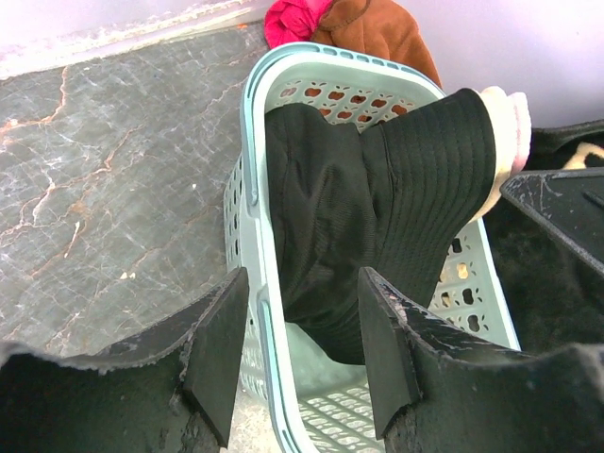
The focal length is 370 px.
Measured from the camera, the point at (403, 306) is 10 cm away.
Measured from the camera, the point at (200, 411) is 8 cm away.
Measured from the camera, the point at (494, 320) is 29 cm away.
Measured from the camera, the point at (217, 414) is 9 cm away.
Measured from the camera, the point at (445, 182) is 21 cm away.
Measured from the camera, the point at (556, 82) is 46 cm away.
